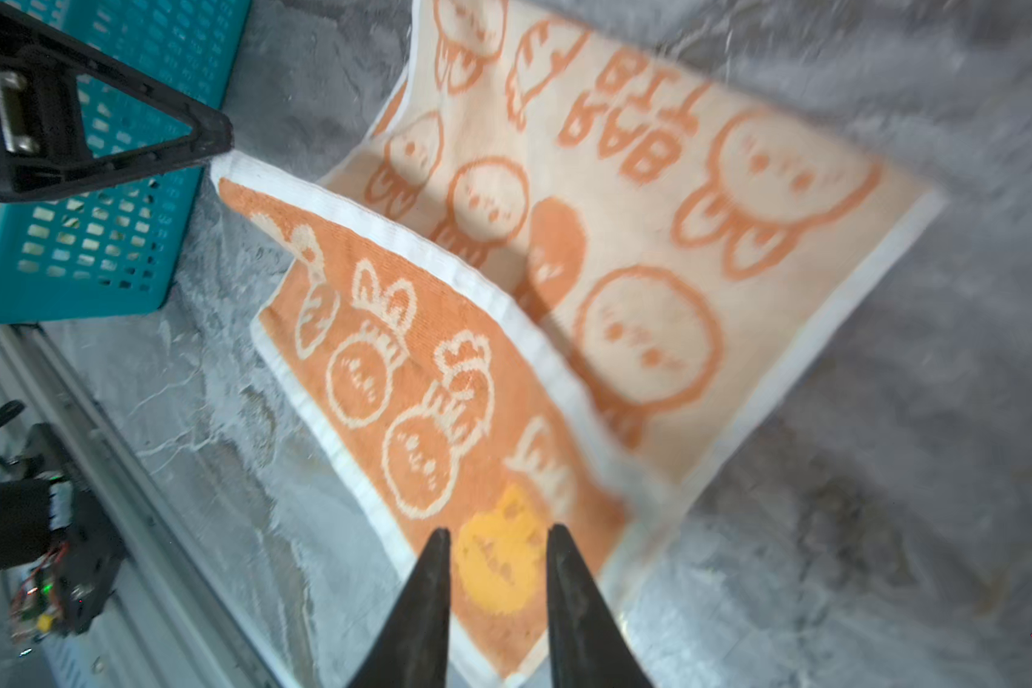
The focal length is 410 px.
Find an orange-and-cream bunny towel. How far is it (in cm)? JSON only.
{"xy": [588, 250], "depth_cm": 18.4}
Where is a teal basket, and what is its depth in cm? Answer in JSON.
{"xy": [83, 254], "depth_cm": 27.7}
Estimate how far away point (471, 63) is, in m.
0.222
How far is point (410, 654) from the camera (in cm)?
6.2
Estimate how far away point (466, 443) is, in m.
0.194
